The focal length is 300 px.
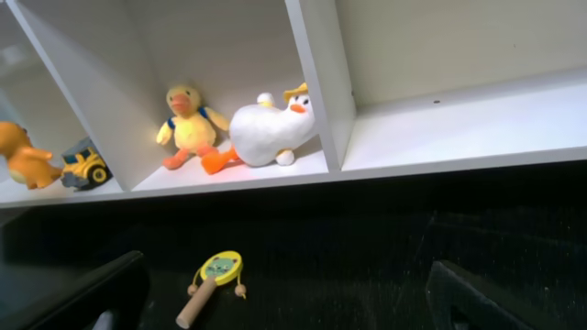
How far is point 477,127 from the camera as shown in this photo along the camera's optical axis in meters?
0.321

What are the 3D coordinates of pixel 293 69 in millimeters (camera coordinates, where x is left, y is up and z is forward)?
(-3, 147, 446)

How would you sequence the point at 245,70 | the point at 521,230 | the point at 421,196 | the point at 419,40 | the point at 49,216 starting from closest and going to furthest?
the point at 521,230
the point at 421,196
the point at 419,40
the point at 245,70
the point at 49,216

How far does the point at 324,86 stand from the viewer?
0.299m

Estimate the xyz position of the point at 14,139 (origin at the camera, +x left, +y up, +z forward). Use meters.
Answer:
(0.492, 0.050, 0.529)

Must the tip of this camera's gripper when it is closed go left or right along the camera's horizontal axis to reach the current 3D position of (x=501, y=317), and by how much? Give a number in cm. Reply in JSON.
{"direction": "right", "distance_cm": 4.8}

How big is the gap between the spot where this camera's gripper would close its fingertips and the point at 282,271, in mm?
249

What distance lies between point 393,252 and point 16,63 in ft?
2.560

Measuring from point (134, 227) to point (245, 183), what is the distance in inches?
11.70

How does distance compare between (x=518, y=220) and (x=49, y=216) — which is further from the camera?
(x=49, y=216)

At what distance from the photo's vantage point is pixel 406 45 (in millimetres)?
418

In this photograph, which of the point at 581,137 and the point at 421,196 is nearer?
the point at 581,137

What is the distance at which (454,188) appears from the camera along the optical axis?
0.375m

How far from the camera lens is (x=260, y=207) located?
18.39 inches

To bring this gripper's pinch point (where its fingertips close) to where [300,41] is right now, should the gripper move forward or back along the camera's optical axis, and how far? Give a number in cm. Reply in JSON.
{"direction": "forward", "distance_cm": 16.8}

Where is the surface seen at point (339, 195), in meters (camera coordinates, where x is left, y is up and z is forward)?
(-0.069, -0.040, 0.432)

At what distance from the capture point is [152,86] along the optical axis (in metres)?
0.501

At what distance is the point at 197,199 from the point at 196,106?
176 millimetres

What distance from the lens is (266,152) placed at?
0.363m

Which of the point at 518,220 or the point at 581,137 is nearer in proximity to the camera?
the point at 581,137

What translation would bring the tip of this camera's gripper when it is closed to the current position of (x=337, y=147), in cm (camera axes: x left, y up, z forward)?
(-4.7, 5.2, 21.7)

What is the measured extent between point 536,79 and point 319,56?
30.3cm

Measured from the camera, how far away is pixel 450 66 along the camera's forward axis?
0.418m

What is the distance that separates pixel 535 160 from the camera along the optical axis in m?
0.260

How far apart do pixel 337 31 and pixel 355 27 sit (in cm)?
3.7

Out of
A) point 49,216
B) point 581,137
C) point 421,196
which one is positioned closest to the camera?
point 581,137

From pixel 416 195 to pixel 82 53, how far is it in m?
0.479
